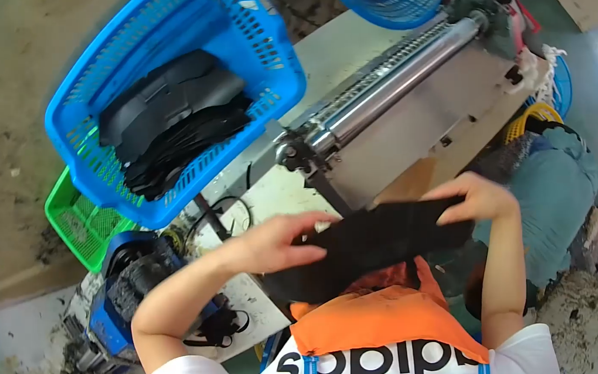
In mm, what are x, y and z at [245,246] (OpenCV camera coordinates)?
(-59, 66, 279)

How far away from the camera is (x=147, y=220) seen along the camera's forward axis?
0.540 meters

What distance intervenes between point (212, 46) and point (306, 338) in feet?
2.057

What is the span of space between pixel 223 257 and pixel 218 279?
31 mm

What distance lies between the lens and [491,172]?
78.7cm

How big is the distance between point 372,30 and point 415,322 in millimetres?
716

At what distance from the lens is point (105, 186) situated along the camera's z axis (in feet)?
1.565

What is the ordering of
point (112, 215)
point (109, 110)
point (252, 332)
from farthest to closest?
point (112, 215)
point (252, 332)
point (109, 110)

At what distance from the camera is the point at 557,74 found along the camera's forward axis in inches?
35.16

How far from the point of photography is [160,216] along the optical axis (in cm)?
55.3

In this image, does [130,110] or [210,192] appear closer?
[130,110]

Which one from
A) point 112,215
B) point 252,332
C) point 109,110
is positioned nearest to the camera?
point 109,110

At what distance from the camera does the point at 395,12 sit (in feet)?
1.855

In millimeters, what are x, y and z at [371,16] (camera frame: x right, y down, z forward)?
(165, -409, 510)

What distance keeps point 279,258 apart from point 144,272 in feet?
1.301

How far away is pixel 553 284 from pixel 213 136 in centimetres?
212.0

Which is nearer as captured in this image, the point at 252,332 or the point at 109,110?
the point at 109,110

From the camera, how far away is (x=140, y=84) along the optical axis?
524 mm

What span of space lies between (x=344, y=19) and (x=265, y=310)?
32.67 inches

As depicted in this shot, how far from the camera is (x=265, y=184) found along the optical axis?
648mm

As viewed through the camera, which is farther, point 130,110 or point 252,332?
point 252,332

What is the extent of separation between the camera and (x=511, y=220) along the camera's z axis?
11.15 inches

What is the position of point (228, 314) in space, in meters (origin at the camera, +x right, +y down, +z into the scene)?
(-0.198, 0.345, 0.633)
